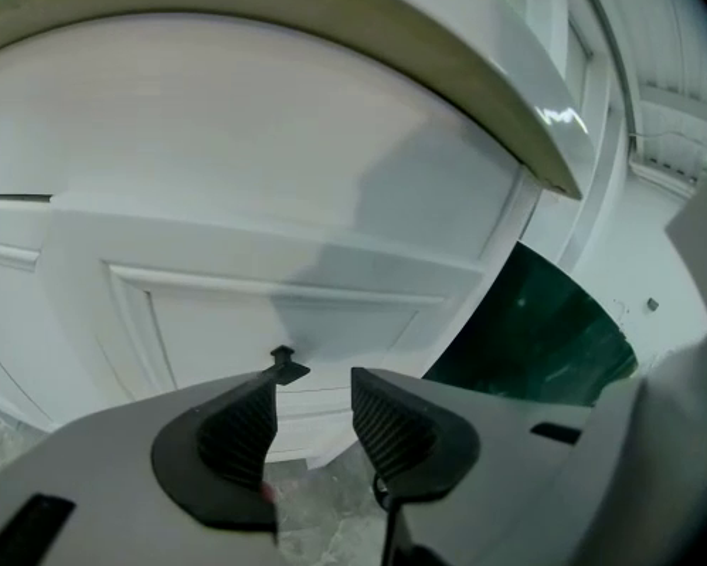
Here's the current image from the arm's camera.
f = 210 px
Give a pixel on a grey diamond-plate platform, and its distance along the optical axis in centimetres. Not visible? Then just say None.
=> None
